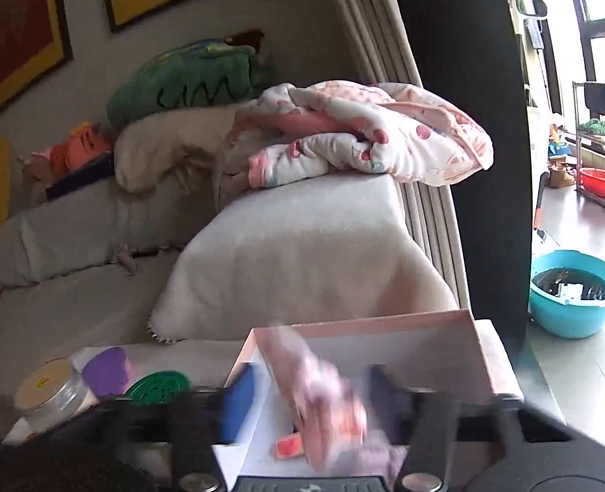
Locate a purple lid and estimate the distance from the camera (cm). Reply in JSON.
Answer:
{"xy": [107, 372], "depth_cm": 38.9}

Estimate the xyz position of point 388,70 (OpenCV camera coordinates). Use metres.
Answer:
(0.178, -0.373, 0.722)

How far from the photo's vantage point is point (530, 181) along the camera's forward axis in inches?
33.30

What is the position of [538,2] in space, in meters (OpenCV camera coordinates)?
(0.852, -0.926, 0.968)

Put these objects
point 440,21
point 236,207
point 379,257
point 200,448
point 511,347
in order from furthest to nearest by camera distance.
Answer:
point 511,347 → point 440,21 → point 236,207 → point 379,257 → point 200,448

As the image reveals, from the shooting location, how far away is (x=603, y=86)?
59.35 inches

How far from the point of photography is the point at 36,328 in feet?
2.631

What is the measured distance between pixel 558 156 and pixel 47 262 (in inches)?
132.12

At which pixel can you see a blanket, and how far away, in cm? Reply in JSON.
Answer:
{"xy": [371, 138], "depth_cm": 48.2}

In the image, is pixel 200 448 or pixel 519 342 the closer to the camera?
pixel 200 448

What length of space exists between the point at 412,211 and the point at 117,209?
87.1 centimetres

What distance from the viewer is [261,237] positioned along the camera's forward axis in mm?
385

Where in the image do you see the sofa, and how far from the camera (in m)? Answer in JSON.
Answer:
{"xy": [305, 245], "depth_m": 0.370}

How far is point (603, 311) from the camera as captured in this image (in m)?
0.847

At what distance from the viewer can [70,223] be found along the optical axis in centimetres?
114.2

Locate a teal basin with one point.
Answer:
(573,291)

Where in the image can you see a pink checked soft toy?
[315, 397]

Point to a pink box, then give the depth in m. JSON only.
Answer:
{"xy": [376, 326], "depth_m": 0.309}

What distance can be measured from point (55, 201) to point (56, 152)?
0.249 m

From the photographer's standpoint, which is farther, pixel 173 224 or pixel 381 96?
pixel 173 224

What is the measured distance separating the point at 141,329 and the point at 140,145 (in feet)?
1.784

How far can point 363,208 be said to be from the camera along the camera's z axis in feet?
1.266

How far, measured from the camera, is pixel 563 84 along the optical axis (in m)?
2.476
